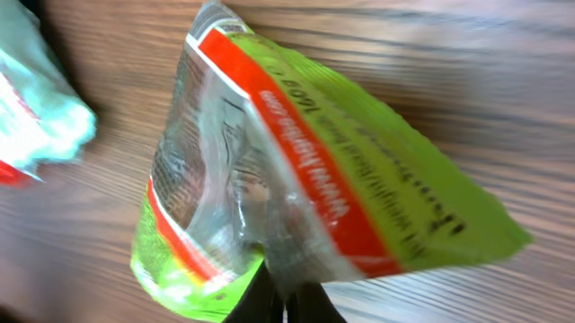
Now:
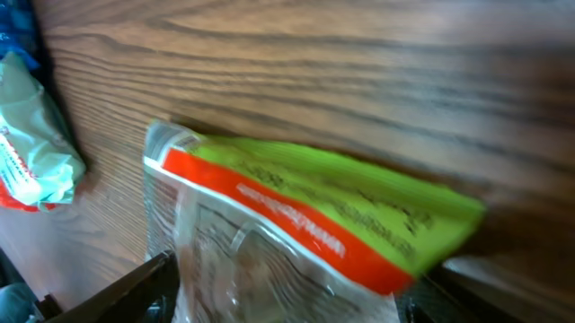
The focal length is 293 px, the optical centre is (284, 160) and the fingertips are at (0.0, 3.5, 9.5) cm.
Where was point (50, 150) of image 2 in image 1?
[51, 88]
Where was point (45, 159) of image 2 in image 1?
[47, 98]
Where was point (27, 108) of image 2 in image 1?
[19, 32]
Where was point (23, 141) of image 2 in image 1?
[19, 73]
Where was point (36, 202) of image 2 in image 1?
[27, 161]
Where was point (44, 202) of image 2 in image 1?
[39, 160]
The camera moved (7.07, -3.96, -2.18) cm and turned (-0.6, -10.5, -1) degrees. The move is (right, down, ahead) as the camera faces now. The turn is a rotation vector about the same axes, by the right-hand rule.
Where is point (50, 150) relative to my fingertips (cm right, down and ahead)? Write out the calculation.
Same point in image 1: (51, 88)
Lens distortion: small
With the camera's turn undone = (51, 88) rotated by (0.6, 10.5, 1) degrees = (129, 90)
Disparity in x = 129 - 50 = 79 px
Pixels from centre = 129 - 284 = -155 px
Depth = (focal length * move right - pixels from centre * move ahead) / disparity = (293 * 7.07 - (-155) * (-2.18)) / 79 = (2071.51 - 337.9) / 79 = 1733.61 / 79 = 21.9 cm
Right of the camera ~ -17.8 cm
Down from the camera ~ -0.8 cm
Offset = (right, down, depth) - fingertips = (-17.8, -0.8, 21.9) - (0.0, 3.5, 9.5) = (-17.8, -4.3, 12.4) cm
Would the fingertips close on that exact spot? no
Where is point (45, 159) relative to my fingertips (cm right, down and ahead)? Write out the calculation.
Same point in image 1: (47, 98)
Lens distortion: small
With the camera's turn undone = (47, 98) rotated by (0.6, 10.5, 1) degrees = (126, 99)
Disparity in x = 126 - 45 = 81 px
Pixels from centre = 126 - 284 = -158 px
Depth = (focal length * move right - pixels from centre * move ahead) / disparity = (293 * 7.07 - (-158) * (-2.18)) / 81 = (2071.51 - 344.44) / 81 = 1727.07 / 81 = 21.3 cm
Right of the camera ~ -17.7 cm
Down from the camera ~ -0.1 cm
Offset = (right, down, depth) - fingertips = (-17.7, -0.1, 21.3) - (0.0, 3.5, 9.5) = (-17.7, -3.6, 11.8) cm
Would the fingertips close on that exact spot? no
